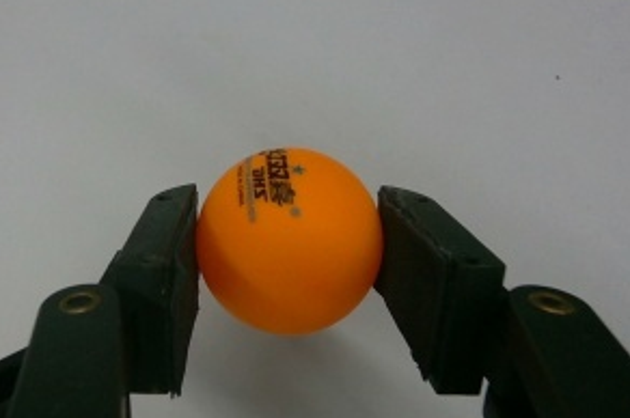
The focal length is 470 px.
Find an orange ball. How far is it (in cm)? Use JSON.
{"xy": [290, 238], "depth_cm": 7.4}
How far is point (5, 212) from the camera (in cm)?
15.8
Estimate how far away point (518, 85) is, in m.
0.185
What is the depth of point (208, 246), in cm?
8.5
